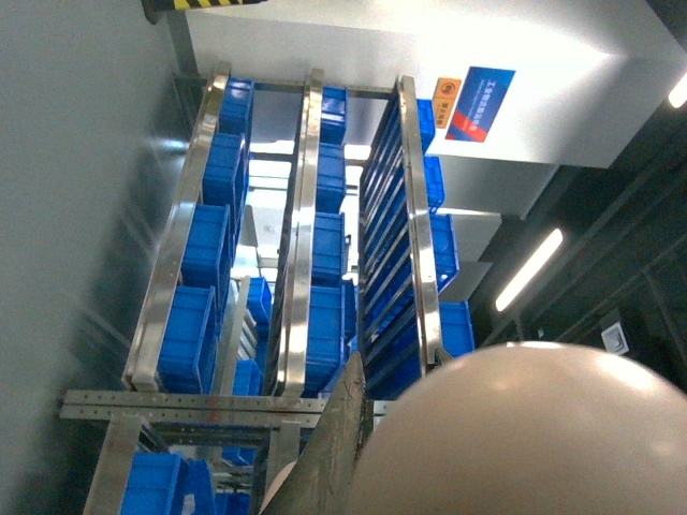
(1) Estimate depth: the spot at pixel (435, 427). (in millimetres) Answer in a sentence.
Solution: From where the picture was taken, the spot at pixel (435, 427) is about 71 mm away.
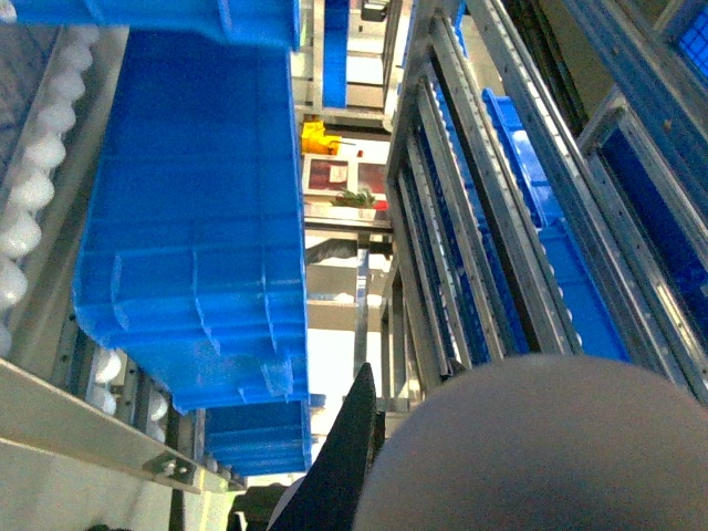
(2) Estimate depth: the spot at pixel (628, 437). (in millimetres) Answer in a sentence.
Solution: From where the picture was taken, the spot at pixel (628, 437) is about 66 mm away.
